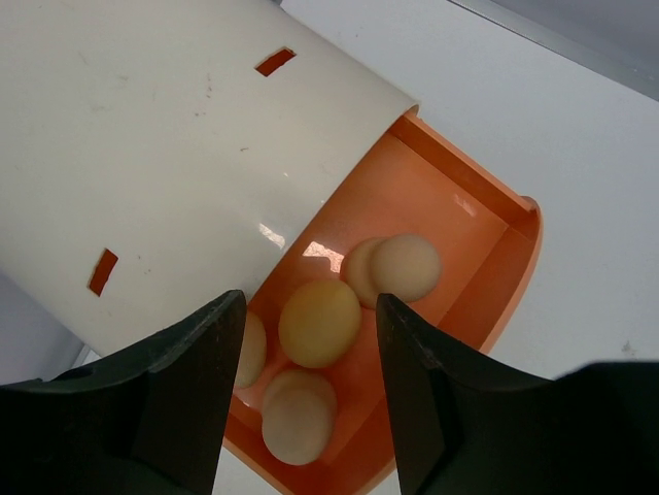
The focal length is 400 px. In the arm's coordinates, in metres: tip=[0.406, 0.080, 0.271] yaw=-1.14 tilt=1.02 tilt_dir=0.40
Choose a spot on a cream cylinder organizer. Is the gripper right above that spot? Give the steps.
Cream cylinder organizer: pixel (166, 143)
Spot straight below the gripper: (306, 304)
Offset right in the image ≈ -0.056 m
Offset up in the image ≈ 0.059 m
Image right, in the arm's axes = (cos(yaw), sin(yaw)) = (cos(-1.14), sin(-1.14)) = (0.418, -0.909)
Image up, in the arm's axes = (-sin(yaw), cos(yaw)) = (0.909, 0.418)
Move = offset right * image right + offset up * image up = -0.056 * (0.418, -0.909) + 0.059 * (0.909, 0.418) = (0.030, 0.076) m
Goal = tip + move = (0.406, 0.080) + (0.030, 0.076) = (0.436, 0.156) m
Length of the move = sqrt(0.030^2 + 0.076^2) = 0.082 m
Lined up (within 0.02 m)? 0.082 >= 0.02, so no
